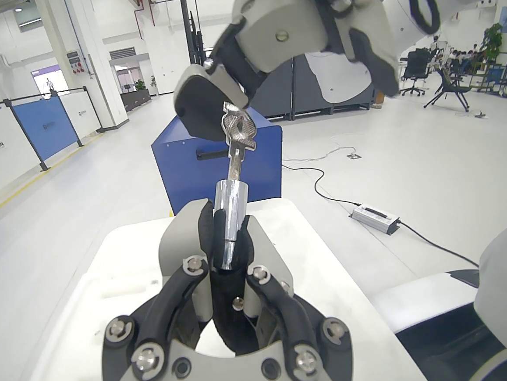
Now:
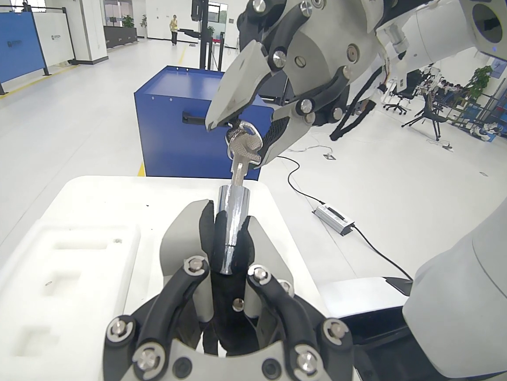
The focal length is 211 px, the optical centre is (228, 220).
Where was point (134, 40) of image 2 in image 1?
[148, 99]
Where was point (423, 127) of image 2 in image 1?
[447, 102]
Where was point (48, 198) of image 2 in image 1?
[95, 252]
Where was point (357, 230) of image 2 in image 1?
[405, 225]
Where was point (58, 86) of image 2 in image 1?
[91, 153]
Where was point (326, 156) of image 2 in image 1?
[350, 157]
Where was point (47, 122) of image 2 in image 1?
[86, 186]
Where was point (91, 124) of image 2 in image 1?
[123, 179]
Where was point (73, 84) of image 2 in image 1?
[104, 149]
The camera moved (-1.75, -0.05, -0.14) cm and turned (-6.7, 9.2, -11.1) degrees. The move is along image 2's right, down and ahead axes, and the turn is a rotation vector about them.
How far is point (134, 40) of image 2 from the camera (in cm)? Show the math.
Same point in image 1: (148, 99)
Lens distortion: too large to triangulate
Depth ≈ 574.0 cm
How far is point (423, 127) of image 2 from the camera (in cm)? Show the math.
Same point in image 1: (447, 102)
Lens distortion: too large to triangulate
Depth ≈ 410.3 cm
